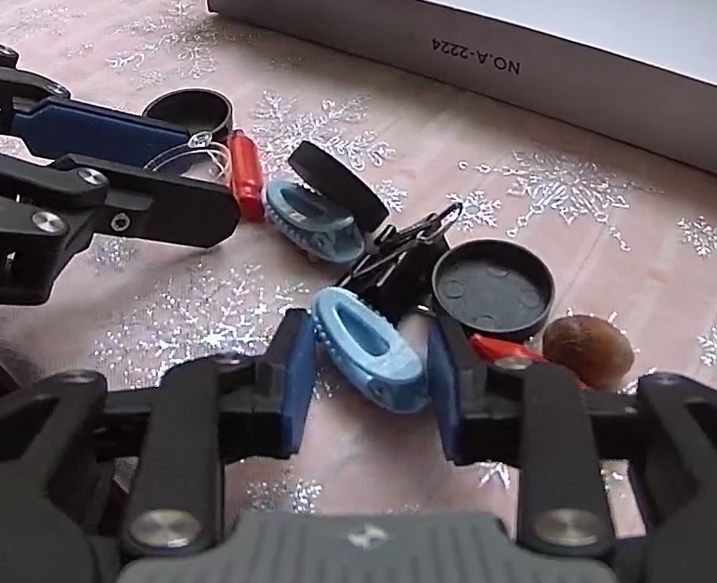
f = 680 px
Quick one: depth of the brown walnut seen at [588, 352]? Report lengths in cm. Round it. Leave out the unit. 16
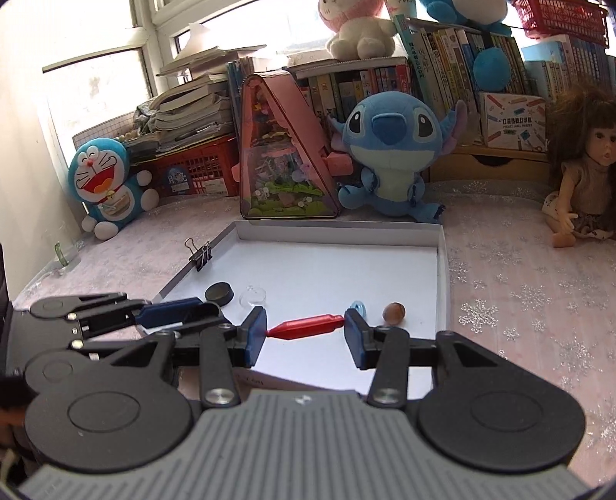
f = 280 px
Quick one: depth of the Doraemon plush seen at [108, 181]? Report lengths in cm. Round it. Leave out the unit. 55
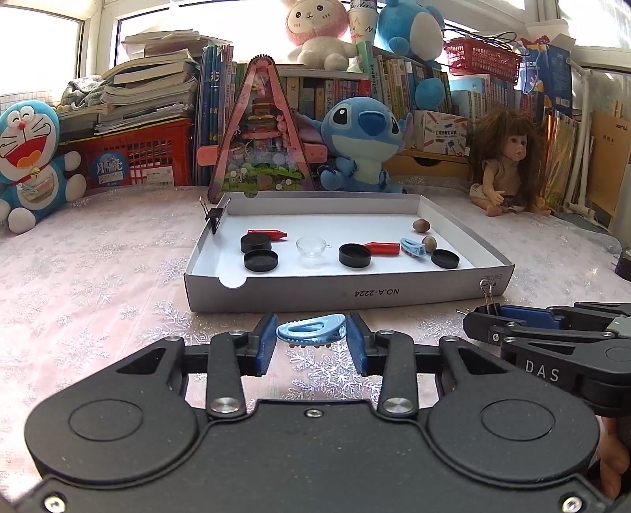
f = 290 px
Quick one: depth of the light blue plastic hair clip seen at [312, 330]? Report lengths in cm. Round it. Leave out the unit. 15
